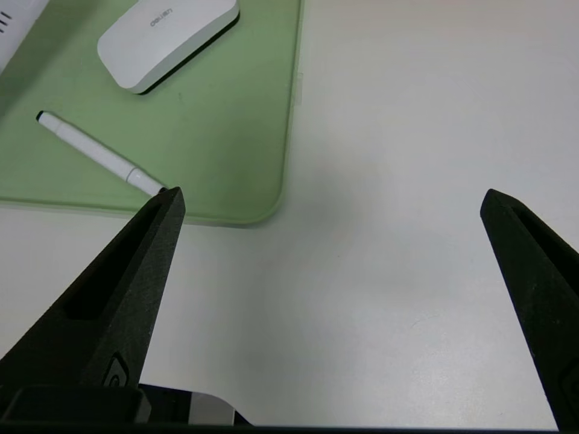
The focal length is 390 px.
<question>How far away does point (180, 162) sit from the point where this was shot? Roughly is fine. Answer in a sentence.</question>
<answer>Looking through the camera, point (180, 162) is about 14 in away.</answer>
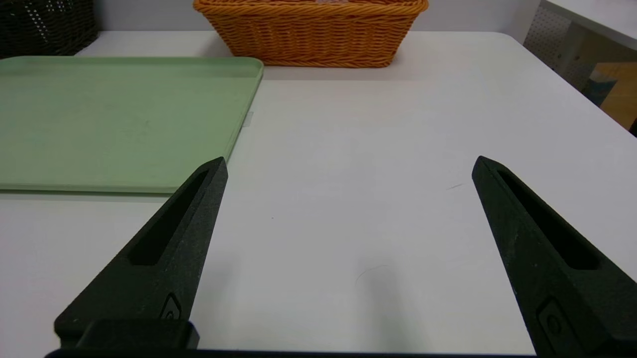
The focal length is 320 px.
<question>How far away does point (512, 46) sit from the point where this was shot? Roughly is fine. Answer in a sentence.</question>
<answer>Looking through the camera, point (512, 46) is about 20 in away.</answer>
